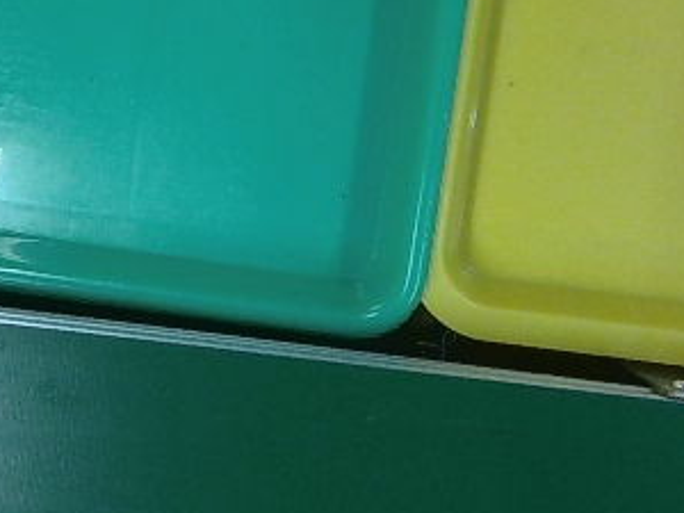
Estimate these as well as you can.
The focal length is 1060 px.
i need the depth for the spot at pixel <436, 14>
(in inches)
16.7 inches
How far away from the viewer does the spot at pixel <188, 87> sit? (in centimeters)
44.4 centimeters
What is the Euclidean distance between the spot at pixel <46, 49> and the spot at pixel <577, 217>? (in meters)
0.236 meters
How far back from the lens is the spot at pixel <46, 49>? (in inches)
17.3 inches
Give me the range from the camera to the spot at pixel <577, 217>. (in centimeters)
45.9 centimeters
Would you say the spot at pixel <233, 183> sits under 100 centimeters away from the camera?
yes
